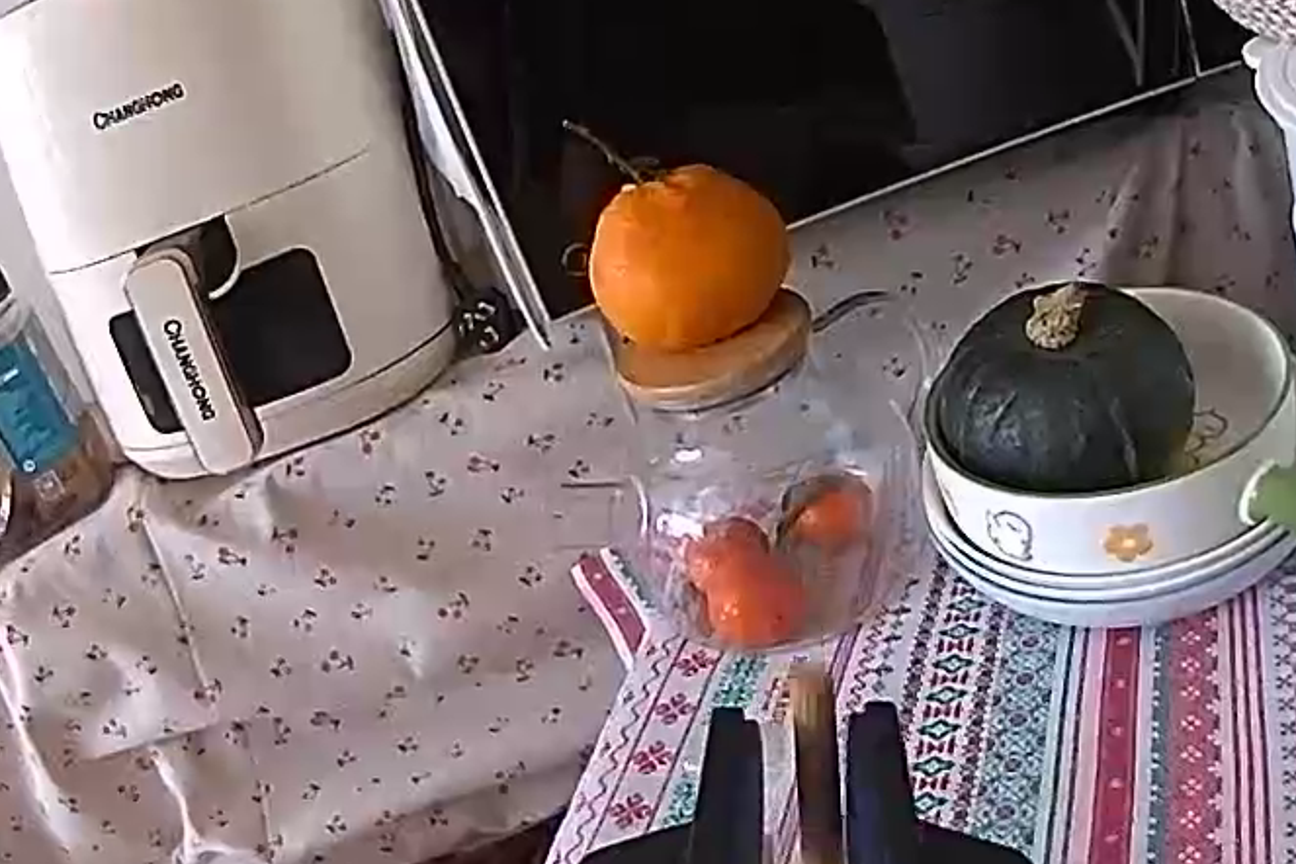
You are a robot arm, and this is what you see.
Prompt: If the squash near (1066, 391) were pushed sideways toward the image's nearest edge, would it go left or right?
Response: right

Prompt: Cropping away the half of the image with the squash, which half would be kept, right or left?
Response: left

